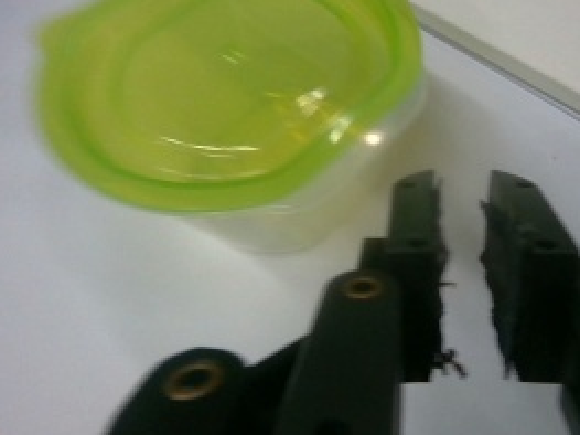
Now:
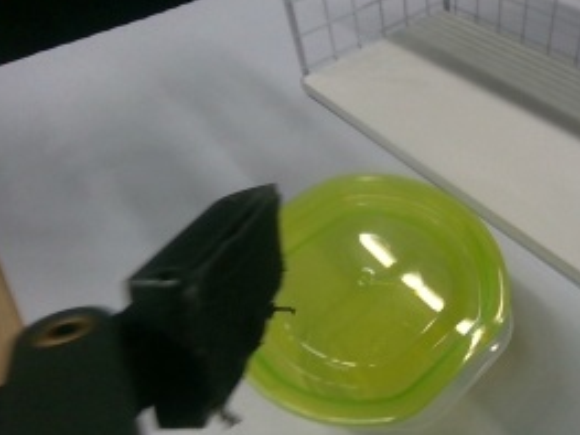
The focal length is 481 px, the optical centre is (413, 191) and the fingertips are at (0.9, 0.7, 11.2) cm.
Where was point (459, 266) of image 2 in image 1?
[361, 36]
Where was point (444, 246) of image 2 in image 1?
[340, 15]
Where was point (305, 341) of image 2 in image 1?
[157, 129]
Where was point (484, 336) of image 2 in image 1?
[385, 104]
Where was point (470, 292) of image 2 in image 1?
[373, 60]
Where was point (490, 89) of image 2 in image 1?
out of view
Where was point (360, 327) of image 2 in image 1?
[225, 110]
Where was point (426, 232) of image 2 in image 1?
[317, 2]
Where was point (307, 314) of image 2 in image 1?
[159, 103]
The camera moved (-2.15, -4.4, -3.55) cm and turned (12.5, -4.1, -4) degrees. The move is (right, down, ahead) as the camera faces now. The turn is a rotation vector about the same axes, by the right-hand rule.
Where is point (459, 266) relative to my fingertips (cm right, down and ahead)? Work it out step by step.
In image 1: (361, 36)
Lens distortion: small
With the camera's turn undone = (361, 36) rotated by (-12.5, 4.1, 4) degrees = (404, 144)
Shift in y = 144 - 266 = -122 px
Pixels from centre = 144 - 191 = -47 px
Depth = (focal length * move down - pixels from centre * move ahead) / shift = (481 * (-4.4) - (-47) * (-3.55)) / (-122) = (-2116.4 - 166.85) / (-122) = -2283.25 / (-122) = 18.7 cm
Right of the camera = (x - centre x) * depth / focal length = (459 - 413) * 18.7 / 481 = 1.8 cm
Down from the camera = (y - centre y) * depth / focal length = (266 - 191) * 18.7 / 481 = 2.9 cm
Offset = (right, down, depth) - fingertips = (1.8, 2.9, 18.7) - (0.9, 0.7, 11.2) = (0.9, 2.2, 7.5) cm
Would closing now pinch that exact spot? no
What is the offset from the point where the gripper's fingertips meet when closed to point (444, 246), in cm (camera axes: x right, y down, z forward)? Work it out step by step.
In image 1: (340, 15)
Lens distortion: small
With the camera's turn undone = (340, 15) rotated by (-12.5, 4.1, 4) degrees = (386, 124)
Shift in y = 124 - 246 = -122 px
Pixels from centre = 124 - 191 = -67 px
Depth = (focal length * move down - pixels from centre * move ahead) / shift = (481 * (-4.4) - (-67) * (-3.55)) / (-122) = (-2116.4 - 237.85) / (-122) = -2354.25 / (-122) = 19.3 cm
Right of the camera = (x - centre x) * depth / focal length = (444 - 413) * 19.3 / 481 = 1.2 cm
Down from the camera = (y - centre y) * depth / focal length = (246 - 191) * 19.3 / 481 = 2.2 cm
Offset = (right, down, depth) - fingertips = (1.2, 2.2, 19.3) - (0.9, 0.7, 11.2) = (0.3, 1.5, 8.1) cm
Would closing now pinch that exact spot? no
